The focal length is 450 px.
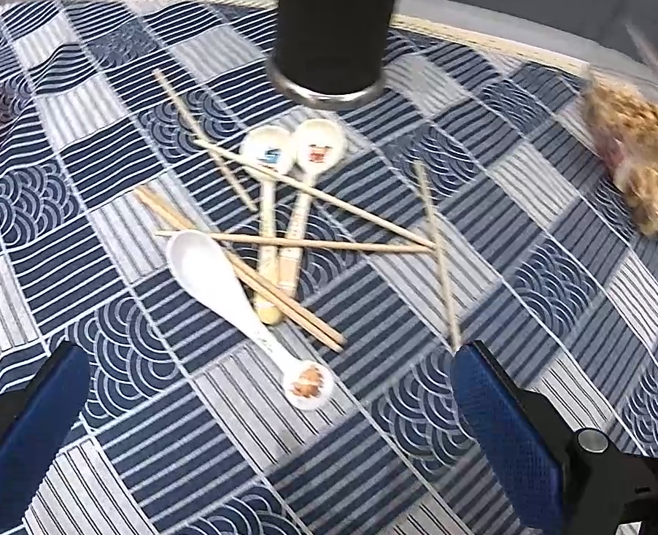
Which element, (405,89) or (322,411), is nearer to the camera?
(322,411)

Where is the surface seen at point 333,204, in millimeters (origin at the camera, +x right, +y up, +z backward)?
(3, 47, -334)

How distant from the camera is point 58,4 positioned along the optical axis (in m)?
0.41

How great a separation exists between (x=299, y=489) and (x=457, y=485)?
100mm

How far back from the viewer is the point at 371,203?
13.44 inches

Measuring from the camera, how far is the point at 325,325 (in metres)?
0.27

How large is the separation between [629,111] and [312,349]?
0.43m

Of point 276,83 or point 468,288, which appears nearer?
point 468,288

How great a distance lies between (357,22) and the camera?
0.31 meters

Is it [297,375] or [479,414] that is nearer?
[479,414]

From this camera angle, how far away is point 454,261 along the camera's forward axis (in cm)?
32.9

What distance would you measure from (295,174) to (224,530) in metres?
0.26

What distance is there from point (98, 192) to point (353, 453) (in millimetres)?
261

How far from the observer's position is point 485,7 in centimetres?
49.9

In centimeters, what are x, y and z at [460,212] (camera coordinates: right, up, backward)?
(10.7, 4.2, -34.9)

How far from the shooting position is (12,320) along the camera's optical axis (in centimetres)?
25.0

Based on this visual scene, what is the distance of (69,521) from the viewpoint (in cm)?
20.6

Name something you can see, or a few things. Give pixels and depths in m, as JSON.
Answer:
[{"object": "black cylindrical holder", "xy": [339, 4], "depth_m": 0.294}, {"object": "white spoon", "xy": [226, 292], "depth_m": 0.278}, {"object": "blue-and-white patterned tablecloth", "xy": [197, 474], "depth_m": 0.237}]
